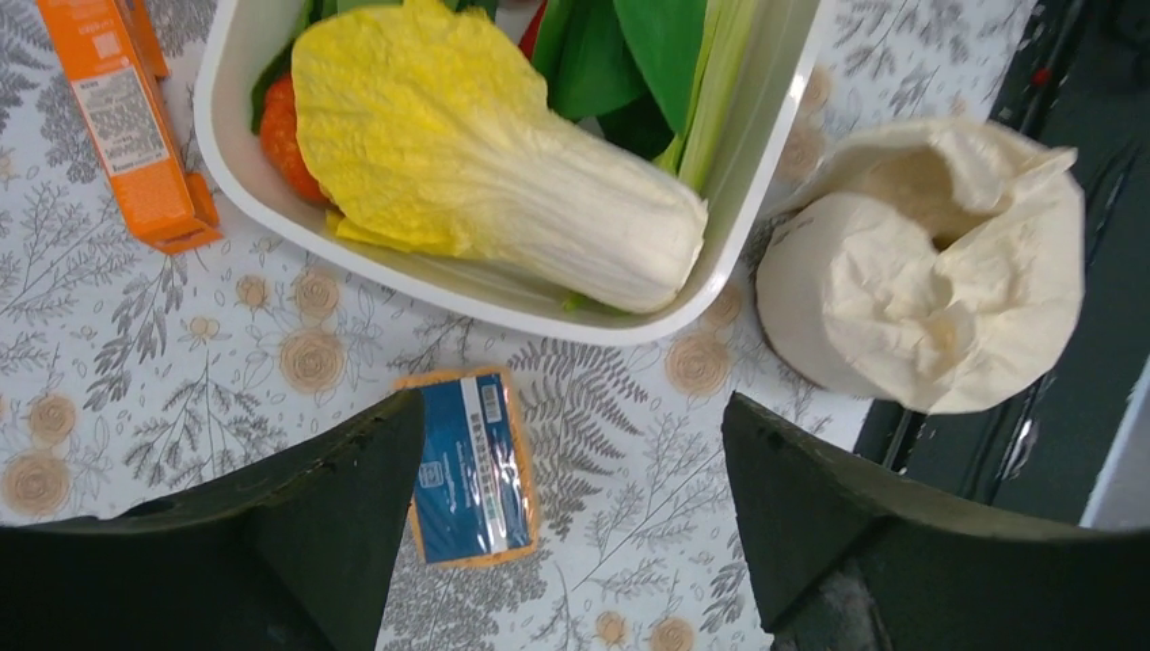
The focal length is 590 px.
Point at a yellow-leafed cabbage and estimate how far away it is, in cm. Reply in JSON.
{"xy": [461, 175], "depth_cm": 27.1}
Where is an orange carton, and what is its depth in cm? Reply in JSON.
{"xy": [102, 33], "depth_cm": 31.9}
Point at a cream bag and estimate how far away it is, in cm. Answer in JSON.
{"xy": [920, 288], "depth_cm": 25.2}
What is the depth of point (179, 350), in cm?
35.4
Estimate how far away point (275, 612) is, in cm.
7.8
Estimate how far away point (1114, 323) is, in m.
0.371
